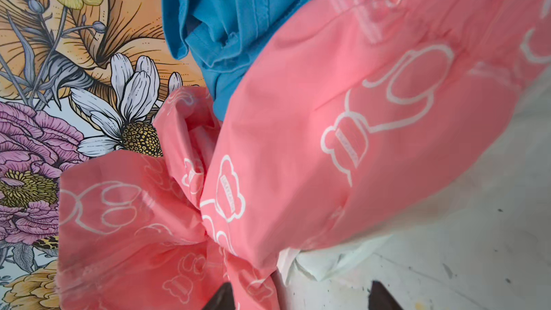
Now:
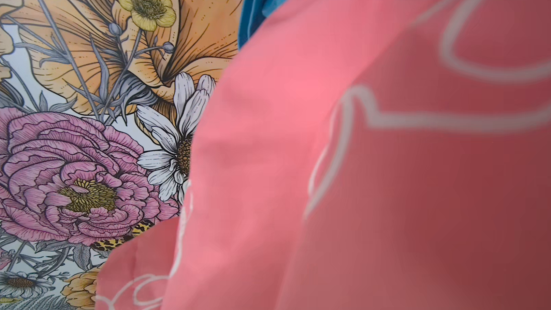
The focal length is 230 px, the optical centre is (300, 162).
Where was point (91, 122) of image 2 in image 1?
[18, 107]
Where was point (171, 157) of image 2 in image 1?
[116, 144]
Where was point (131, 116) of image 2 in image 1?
[65, 100]
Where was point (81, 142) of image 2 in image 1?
[8, 129]
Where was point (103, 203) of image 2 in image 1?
[43, 196]
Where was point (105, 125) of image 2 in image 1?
[36, 110]
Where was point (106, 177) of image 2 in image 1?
[43, 167]
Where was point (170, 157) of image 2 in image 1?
[114, 144]
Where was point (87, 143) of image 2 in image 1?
[16, 131]
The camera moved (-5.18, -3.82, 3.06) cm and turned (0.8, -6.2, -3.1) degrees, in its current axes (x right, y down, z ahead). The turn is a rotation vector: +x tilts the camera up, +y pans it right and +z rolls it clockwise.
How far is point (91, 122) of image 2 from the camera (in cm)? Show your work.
Same point in image 1: (18, 107)
Lens distortion: small
Corrected for the turn = (18, 107) rotated by (-0.8, 6.2, 3.1) degrees = (77, 104)
Disparity in y = 104 - 122 = -18 px
Pixels from centre = 104 - 162 = -58 px
Depth = (focal length · move down - pixels from centre · move ahead) / disparity = (230 · (-3.82) - (-58) · 3.06) / (-18) = (-878.6 - (-177.48)) / (-18) = -701.12 / (-18) = 39.0 cm
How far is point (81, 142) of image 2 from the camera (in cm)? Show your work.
Same point in image 1: (8, 129)
Lens distortion: small
Corrected for the turn = (8, 129) rotated by (-0.8, 6.2, 3.1) degrees = (68, 123)
Disparity in y = 123 - 142 = -19 px
Pixels from centre = 123 - 162 = -39 px
Depth = (focal length · move down - pixels from centre · move ahead) / disparity = (230 · (-3.82) - (-39) · 3.06) / (-19) = (-878.6 - (-119.34)) / (-19) = -759.26 / (-19) = 40.0 cm
